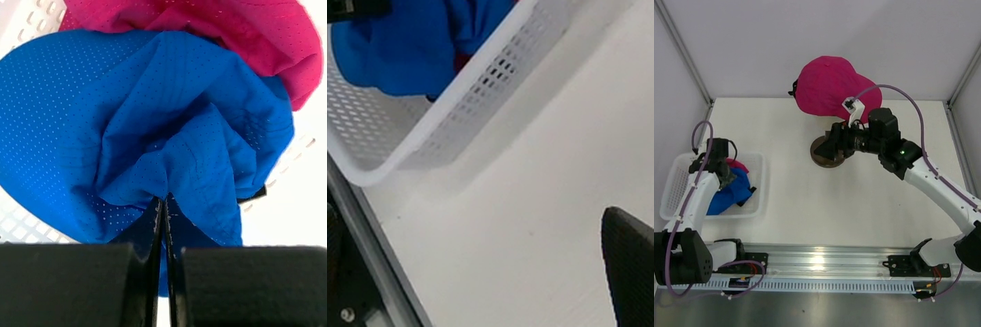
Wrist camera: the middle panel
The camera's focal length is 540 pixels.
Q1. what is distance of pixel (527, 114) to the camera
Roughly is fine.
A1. ~50 cm

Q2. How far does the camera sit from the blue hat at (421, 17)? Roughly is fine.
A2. ~49 cm

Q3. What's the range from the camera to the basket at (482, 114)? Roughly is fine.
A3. ~50 cm

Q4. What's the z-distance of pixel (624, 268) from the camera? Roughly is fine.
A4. ~13 cm

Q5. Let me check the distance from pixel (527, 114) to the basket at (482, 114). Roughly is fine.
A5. ~4 cm

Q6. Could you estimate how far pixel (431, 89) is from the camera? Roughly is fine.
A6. ~49 cm

